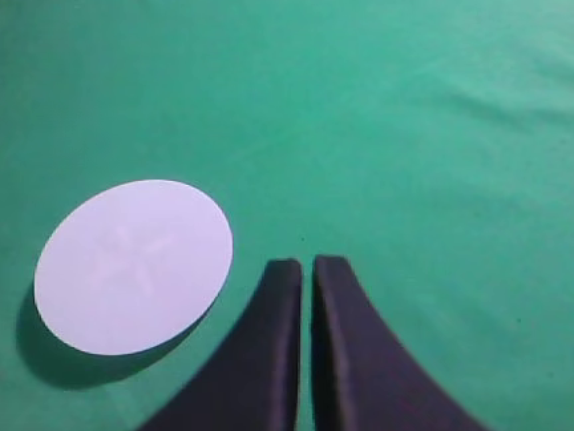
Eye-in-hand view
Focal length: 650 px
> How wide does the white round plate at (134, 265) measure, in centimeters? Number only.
11.8
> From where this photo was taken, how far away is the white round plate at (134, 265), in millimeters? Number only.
391
